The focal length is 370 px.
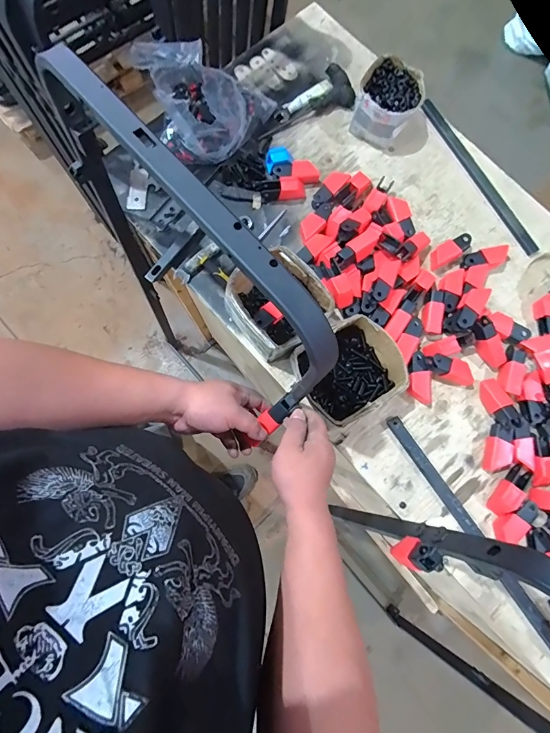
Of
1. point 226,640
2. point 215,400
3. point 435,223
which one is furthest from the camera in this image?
point 435,223

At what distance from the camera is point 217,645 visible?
10.42 inches

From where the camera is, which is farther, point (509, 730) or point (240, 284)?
point (509, 730)

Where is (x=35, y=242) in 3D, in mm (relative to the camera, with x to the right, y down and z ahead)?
(-987, -510, 1502)

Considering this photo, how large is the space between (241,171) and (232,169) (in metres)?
0.023

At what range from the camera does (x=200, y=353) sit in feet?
4.741

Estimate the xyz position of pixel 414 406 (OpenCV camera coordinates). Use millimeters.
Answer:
(242, 70, 662)

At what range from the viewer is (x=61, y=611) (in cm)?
21.4

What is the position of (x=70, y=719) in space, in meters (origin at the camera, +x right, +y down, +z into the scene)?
(-0.098, 0.170, 0.180)

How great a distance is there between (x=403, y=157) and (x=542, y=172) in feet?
5.220

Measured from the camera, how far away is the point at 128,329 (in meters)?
1.481

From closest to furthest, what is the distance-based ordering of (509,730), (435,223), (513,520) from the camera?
(513,520) < (435,223) < (509,730)

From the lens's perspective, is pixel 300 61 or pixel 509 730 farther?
pixel 509 730

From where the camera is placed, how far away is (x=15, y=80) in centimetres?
67.6

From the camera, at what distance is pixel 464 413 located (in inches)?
26.24

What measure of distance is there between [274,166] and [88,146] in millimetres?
329

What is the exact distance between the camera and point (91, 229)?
1508mm

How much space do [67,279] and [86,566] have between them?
1.536 m

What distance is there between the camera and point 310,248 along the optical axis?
2.235 feet

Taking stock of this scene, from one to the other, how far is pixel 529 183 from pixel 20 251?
2341 mm

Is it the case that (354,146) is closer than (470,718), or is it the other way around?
(354,146)

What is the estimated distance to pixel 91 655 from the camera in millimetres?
206

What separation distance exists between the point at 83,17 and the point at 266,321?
5.564 ft
